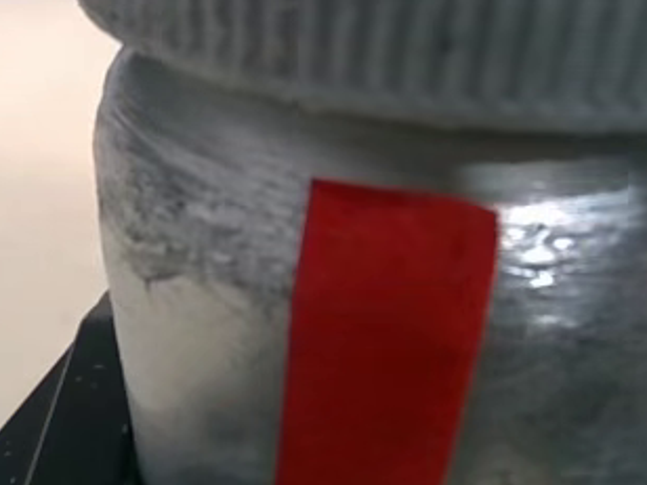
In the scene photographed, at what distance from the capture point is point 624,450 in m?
0.056

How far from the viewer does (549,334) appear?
0.178 feet

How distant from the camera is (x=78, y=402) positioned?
6.6cm

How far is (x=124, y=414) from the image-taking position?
2.56 inches

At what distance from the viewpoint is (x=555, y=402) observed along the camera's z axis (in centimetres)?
5.5

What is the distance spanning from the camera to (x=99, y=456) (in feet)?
0.202

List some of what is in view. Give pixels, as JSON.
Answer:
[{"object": "jar", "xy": [429, 427]}]

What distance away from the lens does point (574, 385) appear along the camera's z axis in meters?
0.055

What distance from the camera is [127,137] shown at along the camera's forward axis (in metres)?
0.058
